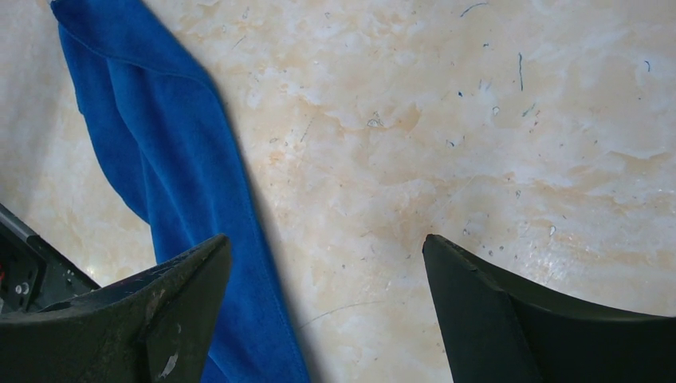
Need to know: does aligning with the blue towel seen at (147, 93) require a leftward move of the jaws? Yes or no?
Yes.
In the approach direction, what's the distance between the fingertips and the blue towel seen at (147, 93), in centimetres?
About 19.5 centimetres.
